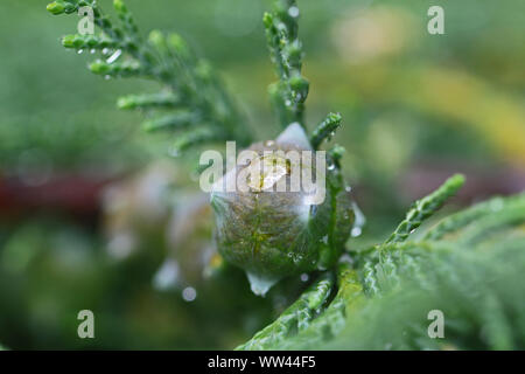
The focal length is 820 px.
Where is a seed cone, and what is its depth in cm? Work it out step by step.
Position in the image: (280, 217)
Opposite edges: (256, 292), (306, 137)
Size in pixels = sqrt((306 - 256)^2 + (292 - 137)^2) = 163 px
Physical size: about 1.6 cm
Distance from the camera = focal length * physical size / size in pixels = 820 * 1.6 / 163 = 8.0 cm
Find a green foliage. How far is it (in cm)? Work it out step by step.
Position in the image: (426, 208)
Opposite edges: (385, 242), (462, 175)
Size in pixels = sqrt((462 - 385)^2 + (242 - 175)^2) = 102 px
Physical size: about 1.0 cm
Distance from the camera = focal length * physical size / size in pixels = 820 * 1.0 / 102 = 8.0 cm
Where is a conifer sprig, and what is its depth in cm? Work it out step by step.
Position in the image: (293, 316)
Opposite edges: (238, 350), (334, 279)
Size in pixels = sqrt((334 - 238)^2 + (350 - 279)^2) = 119 px
Physical size: about 1.2 cm
Distance from the camera = focal length * physical size / size in pixels = 820 * 1.2 / 119 = 8.3 cm
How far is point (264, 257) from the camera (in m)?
0.08
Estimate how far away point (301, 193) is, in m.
0.08
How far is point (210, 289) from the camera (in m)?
0.10
